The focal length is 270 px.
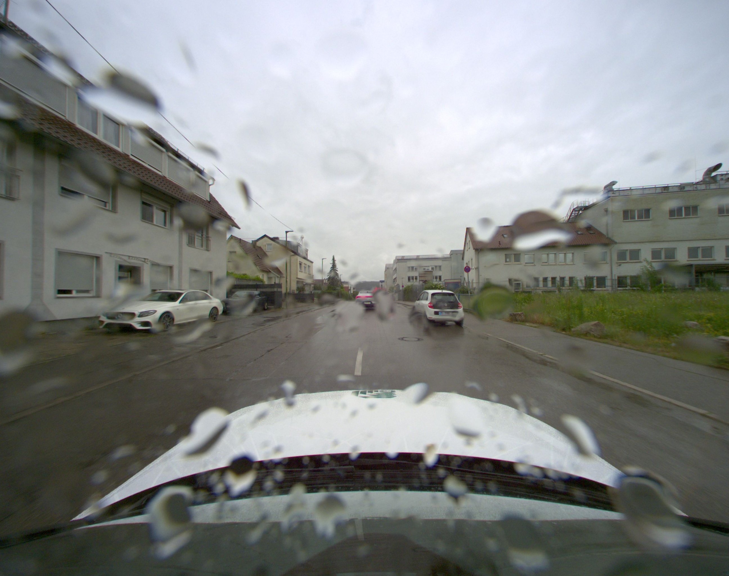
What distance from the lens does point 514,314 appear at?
40.2ft

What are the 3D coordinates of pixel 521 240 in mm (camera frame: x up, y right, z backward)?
(6063, 20286, -36346)

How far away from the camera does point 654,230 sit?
32469 millimetres

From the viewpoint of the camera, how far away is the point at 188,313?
10738 mm

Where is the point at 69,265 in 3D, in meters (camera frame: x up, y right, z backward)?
(0.72, -10.36, -9.40)

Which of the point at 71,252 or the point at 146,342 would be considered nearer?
the point at 146,342

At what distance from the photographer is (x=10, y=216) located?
7.74 m

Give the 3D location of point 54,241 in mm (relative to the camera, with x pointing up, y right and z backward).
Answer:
(1437, -10198, -8830)

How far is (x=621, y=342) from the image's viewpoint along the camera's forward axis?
292 inches

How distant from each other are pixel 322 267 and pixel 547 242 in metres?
29.8

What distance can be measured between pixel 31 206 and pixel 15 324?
351 cm

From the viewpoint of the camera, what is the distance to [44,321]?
858cm

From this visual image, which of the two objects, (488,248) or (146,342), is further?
(488,248)

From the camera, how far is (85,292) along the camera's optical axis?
9977mm

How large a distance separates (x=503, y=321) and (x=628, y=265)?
3286 cm

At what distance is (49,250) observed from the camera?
867 centimetres

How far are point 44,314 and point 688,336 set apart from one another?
1800 centimetres

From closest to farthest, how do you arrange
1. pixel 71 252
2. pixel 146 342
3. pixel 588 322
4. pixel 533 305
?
pixel 146 342
pixel 588 322
pixel 71 252
pixel 533 305

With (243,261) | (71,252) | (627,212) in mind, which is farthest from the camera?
(627,212)

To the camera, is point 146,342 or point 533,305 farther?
point 533,305

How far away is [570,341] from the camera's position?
7547mm

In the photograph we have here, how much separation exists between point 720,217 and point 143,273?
178 feet

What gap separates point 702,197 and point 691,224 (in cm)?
325
